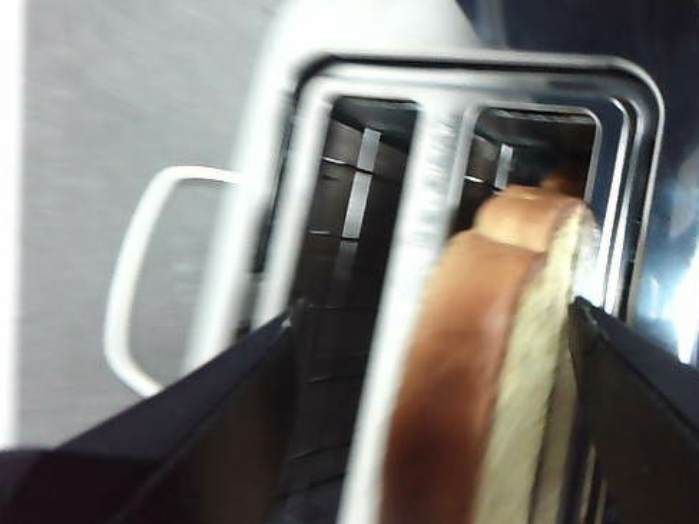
how much the gripper must go left-right, up-down and front-back for touching the bread located at x=459, y=420? Round it. Say it as you would aloud. Answer: right by zero centimetres; down by one centimetre; back by one centimetre
